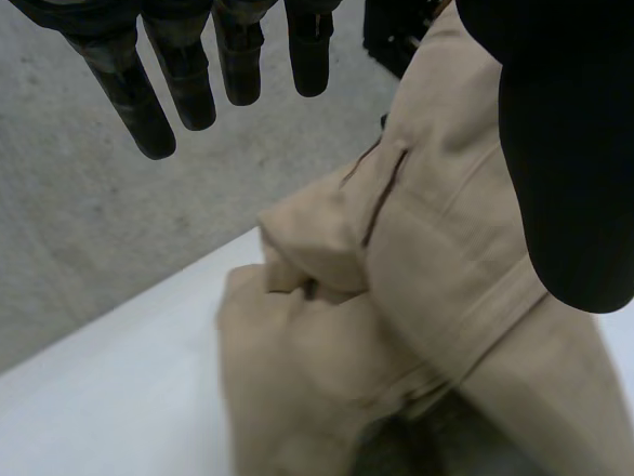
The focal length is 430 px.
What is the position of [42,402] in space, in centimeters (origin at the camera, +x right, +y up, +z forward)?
(-27.8, -16.8, 42.7)

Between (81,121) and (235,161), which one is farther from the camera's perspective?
(235,161)

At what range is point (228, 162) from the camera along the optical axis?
31.88 inches

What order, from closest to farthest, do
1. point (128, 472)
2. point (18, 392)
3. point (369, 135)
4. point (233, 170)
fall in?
point (128, 472), point (18, 392), point (233, 170), point (369, 135)

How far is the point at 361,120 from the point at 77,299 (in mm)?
712

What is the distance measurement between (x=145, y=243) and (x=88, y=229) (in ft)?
0.293

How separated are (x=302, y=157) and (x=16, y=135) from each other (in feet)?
1.648

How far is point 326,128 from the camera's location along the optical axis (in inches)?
37.61

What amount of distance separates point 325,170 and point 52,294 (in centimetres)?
57.5

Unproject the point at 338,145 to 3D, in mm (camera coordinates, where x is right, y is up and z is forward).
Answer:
(49, 212, 978)

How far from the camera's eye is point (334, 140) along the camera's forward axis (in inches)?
38.24

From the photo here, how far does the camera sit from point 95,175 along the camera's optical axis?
0.668m

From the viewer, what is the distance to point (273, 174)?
870 mm

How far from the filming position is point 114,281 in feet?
2.240

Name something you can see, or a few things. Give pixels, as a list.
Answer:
- beige garment (430, 277)

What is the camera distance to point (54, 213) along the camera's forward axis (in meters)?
0.633

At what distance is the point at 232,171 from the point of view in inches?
32.01

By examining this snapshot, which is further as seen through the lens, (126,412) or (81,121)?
(81,121)
